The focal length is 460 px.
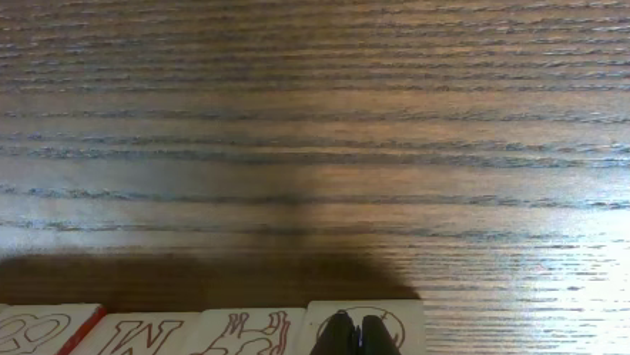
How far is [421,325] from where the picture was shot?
11.2cm

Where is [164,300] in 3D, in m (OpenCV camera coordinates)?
(-0.042, 0.035, 0.136)

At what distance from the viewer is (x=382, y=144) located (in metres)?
0.11

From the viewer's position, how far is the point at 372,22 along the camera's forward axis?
9.8cm

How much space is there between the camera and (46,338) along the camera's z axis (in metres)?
0.13

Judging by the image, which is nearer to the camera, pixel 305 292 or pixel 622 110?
pixel 622 110

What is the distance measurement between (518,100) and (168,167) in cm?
8.6

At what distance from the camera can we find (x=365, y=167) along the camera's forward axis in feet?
0.36

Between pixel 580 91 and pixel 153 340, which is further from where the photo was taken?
pixel 153 340

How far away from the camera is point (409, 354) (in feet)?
0.34

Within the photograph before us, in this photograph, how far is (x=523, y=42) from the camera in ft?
0.31

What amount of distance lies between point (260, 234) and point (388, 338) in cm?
5.2

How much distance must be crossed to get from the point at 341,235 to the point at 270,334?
0.03 meters

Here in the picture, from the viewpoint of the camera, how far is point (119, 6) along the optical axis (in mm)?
107

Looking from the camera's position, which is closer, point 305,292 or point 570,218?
point 570,218

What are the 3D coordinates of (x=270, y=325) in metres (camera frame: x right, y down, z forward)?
(-0.011, 0.039, 0.122)

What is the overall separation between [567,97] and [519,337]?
6.5 cm

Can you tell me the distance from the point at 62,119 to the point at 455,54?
9.7 centimetres

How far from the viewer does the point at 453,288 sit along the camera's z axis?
118mm

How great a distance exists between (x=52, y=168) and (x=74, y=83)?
1.00 inches

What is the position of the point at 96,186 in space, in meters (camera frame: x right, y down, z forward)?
(-0.057, 0.002, 0.126)
